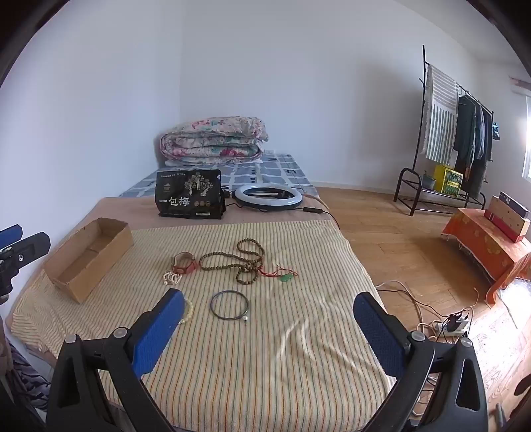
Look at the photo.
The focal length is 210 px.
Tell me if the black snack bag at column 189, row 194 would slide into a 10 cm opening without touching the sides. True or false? false
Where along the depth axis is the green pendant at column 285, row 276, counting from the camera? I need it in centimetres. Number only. 42.7
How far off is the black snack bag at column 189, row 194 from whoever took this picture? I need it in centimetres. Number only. 61.0
